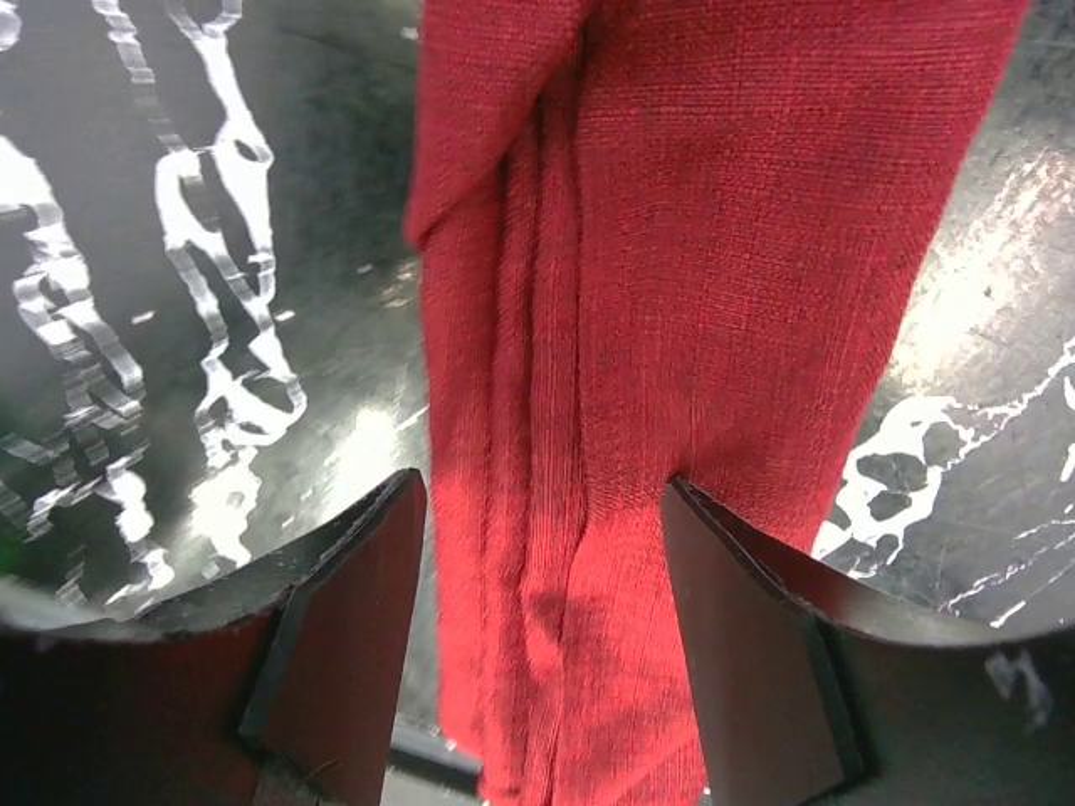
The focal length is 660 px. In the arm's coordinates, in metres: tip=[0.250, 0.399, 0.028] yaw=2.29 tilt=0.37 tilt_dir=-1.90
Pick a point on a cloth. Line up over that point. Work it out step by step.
Cloth: at (677, 200)
Spot straight below the gripper: (542, 478)
Gap right in the image ≈ 0.026 m
Gap up in the image ≈ 0.064 m
Image right, in the arm's axes = (cos(yaw), sin(yaw)) = (cos(2.29), sin(2.29)) = (-0.659, 0.752)
Image up, in the arm's axes = (-sin(yaw), cos(yaw)) = (-0.752, -0.659)
Move = gap right × image right + gap up × image up = 0.026 × (-0.659, 0.752) + 0.064 × (-0.752, -0.659) = (-0.065, -0.023) m
Target = tip + move = (0.250, 0.399) + (-0.065, -0.023) = (0.185, 0.376) m
Length of the move = √((-0.065)² + (-0.023)²) = 0.069 m
Lined up to begin with (within 0.02 m)? 0.069 ≥ 0.02, so no
